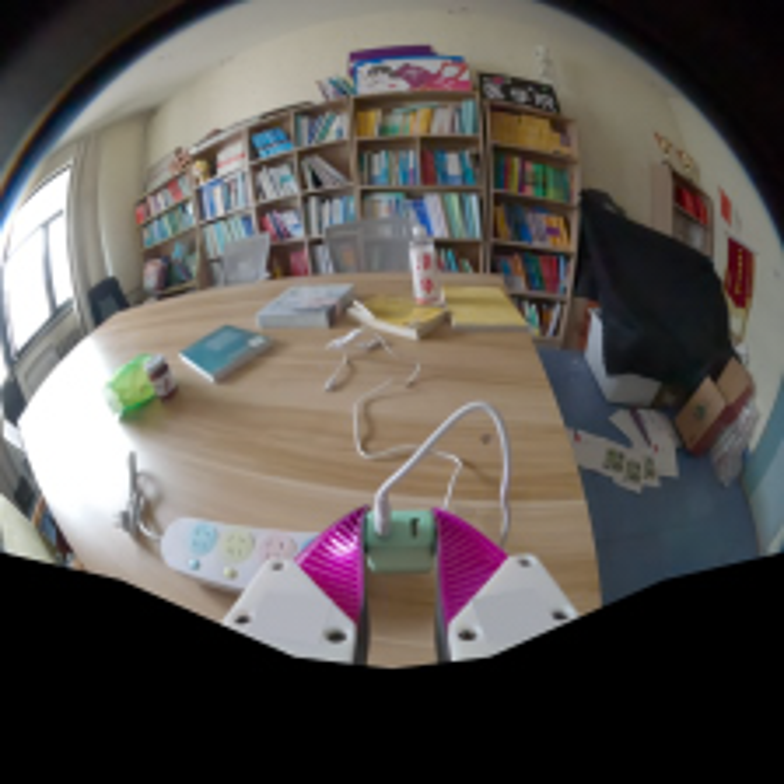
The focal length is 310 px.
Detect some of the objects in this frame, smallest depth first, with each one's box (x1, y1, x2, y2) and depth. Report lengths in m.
white power strip: [161, 518, 318, 592], 0.247 m
small brown jar: [144, 354, 178, 399], 0.508 m
teal book: [178, 326, 273, 382], 0.639 m
white bottle: [410, 224, 441, 304], 0.688 m
yellow book: [346, 294, 448, 340], 0.726 m
yellow book: [444, 287, 528, 332], 0.731 m
gray book: [256, 284, 354, 329], 0.755 m
wooden bookshelf: [354, 91, 486, 273], 1.415 m
cardboard box: [584, 308, 662, 406], 1.420 m
gray chair: [326, 217, 413, 273], 1.512 m
wooden bookshelf: [133, 172, 206, 298], 2.025 m
gray chair: [214, 231, 270, 287], 2.047 m

